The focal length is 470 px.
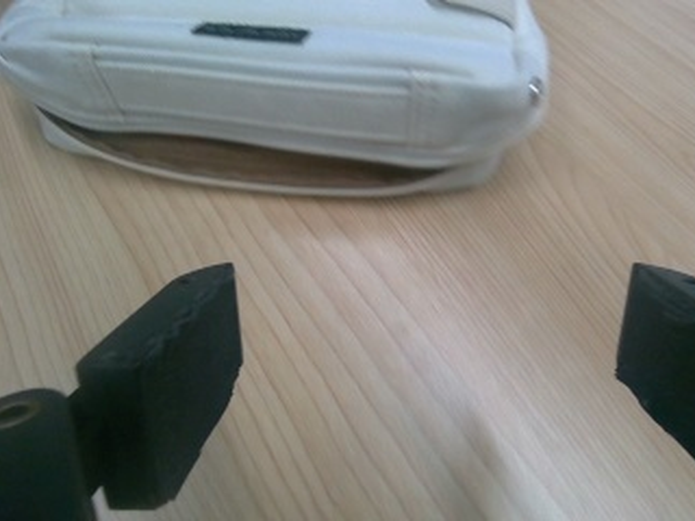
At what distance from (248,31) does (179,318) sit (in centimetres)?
13.2

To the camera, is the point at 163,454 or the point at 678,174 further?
the point at 678,174

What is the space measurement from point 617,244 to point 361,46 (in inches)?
5.00

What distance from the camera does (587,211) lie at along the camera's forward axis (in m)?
0.192

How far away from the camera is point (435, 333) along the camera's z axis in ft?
0.558

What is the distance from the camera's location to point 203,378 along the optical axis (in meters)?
0.080

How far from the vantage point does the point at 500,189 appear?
0.654ft

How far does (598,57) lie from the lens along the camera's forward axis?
237 millimetres

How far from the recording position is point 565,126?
0.215 metres

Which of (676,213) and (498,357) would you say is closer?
(498,357)

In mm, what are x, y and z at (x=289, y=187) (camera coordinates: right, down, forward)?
(-23, -30, 199)

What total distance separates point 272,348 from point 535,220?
117 millimetres

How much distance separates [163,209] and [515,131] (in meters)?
0.146

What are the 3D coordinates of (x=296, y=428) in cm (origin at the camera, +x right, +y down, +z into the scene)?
(-1.6, 5.5, 15.7)

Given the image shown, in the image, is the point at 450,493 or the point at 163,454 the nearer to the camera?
the point at 163,454

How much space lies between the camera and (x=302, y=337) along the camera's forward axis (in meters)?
0.172

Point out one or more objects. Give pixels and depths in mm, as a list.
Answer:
- pouch [276,74]: 169 mm

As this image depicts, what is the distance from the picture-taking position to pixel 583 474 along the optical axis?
14.5cm
